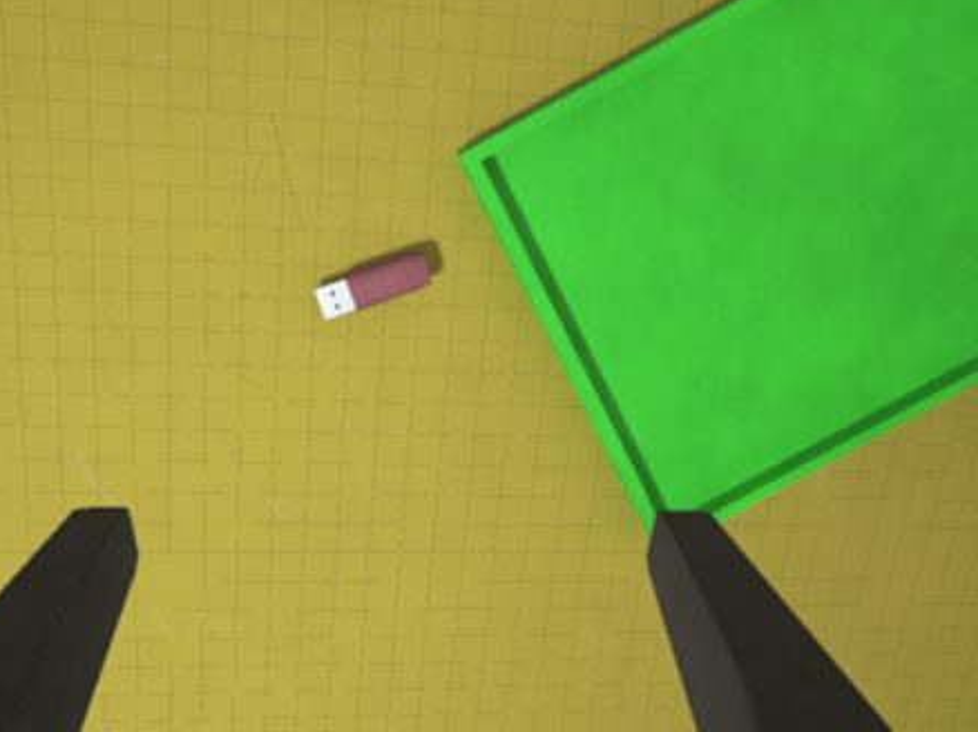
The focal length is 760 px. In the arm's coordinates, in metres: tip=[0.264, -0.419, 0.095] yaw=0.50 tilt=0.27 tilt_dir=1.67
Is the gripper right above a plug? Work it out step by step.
Plug: pixel (374, 284)
Spot straight below the gripper: (345, 270)
Error right in the image: about 0.010 m
Error up in the image: about -0.003 m
Image right, in the arm's axes = (cos(yaw), sin(yaw)) = (cos(0.50), sin(0.50)) = (0.878, 0.479)
Image up, in the arm's axes = (-sin(yaw), cos(yaw)) = (-0.479, 0.878)
Move = error right * image right + error up * image up = 0.010 * (0.878, 0.479) + (-0.003) * (-0.479, 0.878) = (0.010, 0.002) m
Target = tip + move = (0.264, -0.419) + (0.010, 0.002) = (0.274, -0.417) m
Length of the move = sqrt(0.010^2 + 0.002^2) = 0.010 m
Lined up (within 0.02 m)? 0.010 < 0.02, so yes
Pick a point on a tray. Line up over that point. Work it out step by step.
Tray: pixel (764, 217)
Spot straight below the gripper: (345, 270)
Error right in the image: about 0.164 m
Error up in the image: about 0.020 m
Image right, in the arm's axes = (cos(yaw), sin(yaw)) = (cos(0.50), sin(0.50)) = (0.878, 0.479)
Image up, in the arm's axes = (-sin(yaw), cos(yaw)) = (-0.479, 0.878)
Move = error right * image right + error up * image up = 0.164 * (0.878, 0.479) + 0.020 * (-0.479, 0.878) = (0.134, 0.096) m
Target = tip + move = (0.264, -0.419) + (0.134, 0.096) = (0.398, -0.323) m
Length of the move = sqrt(0.134^2 + 0.096^2) = 0.165 m
Lined up to begin with (within 0.02 m)? 0.165 >= 0.02, so no
